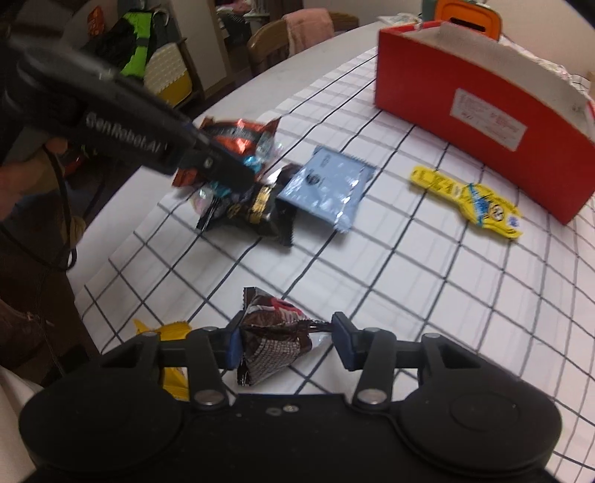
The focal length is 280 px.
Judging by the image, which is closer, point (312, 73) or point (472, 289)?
point (472, 289)

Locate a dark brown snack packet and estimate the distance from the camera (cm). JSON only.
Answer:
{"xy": [273, 340], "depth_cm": 13.1}

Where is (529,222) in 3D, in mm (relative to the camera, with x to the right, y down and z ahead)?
(236, -30, 199)

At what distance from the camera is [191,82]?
1574mm

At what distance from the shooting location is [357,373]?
163 millimetres

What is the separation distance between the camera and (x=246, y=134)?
0.22 meters

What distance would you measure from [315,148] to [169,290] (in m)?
0.18

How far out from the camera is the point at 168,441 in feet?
0.13

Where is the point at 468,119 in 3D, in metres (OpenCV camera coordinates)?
(0.182, -0.138, 0.219)

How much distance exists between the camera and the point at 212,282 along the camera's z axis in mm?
208

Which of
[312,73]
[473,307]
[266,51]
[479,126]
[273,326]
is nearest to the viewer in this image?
[273,326]

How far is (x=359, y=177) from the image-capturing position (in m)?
0.22

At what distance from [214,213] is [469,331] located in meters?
0.21

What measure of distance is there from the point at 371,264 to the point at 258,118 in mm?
235

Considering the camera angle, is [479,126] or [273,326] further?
[479,126]

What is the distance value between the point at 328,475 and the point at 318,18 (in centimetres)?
89.6

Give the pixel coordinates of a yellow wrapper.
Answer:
[167, 334]

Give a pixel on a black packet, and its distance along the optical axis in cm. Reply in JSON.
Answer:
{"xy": [253, 211], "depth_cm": 20.5}

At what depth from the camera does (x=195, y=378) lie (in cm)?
6.3

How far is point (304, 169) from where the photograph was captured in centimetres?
22.2
